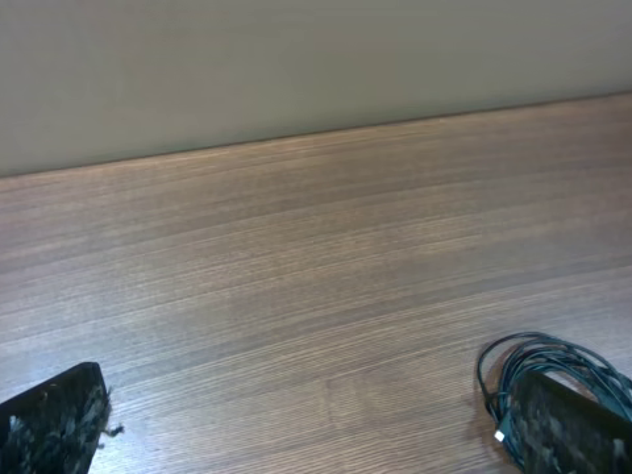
Find the distance between the point at column 398, row 328 and the camera. Use inches. Just the number.
=> 16.8
Find out if the point at column 63, row 24 is farther than 24 inches from the camera
=> No.
In three-dimensional space, how far apart are the point at column 37, row 173 and the point at column 594, row 339? Use inches. Just the number.
=> 24.7
So how far away from us is the point at column 594, row 339 in this picture? Use inches. Just the number.
=> 17.2
Work out how far the point at column 473, row 70 is from the camera's viewpoint. Use inches. Just the number.
=> 19.5
